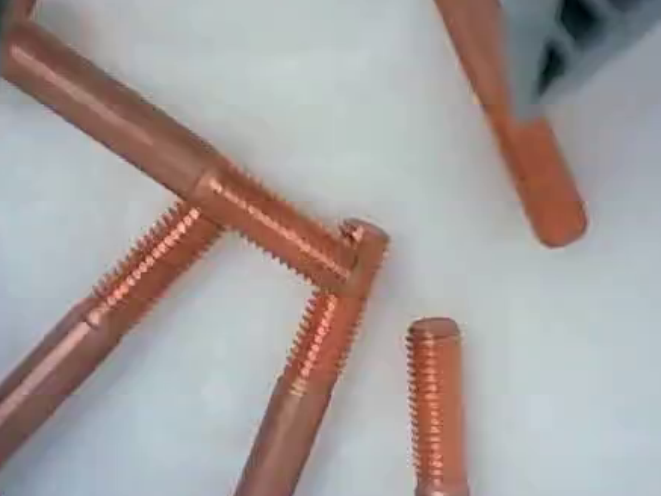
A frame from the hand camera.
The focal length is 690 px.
the spot at pixel (x=214, y=495) distance to camera	8 in
range to the spot at pixel (x=108, y=481)	8 in
viewer distance to the spot at pixel (x=645, y=295)	9 in
the spot at pixel (x=504, y=460) distance from viewpoint	8 in
the spot at pixel (x=214, y=495) to the spot at pixel (x=504, y=460) dist	3 in
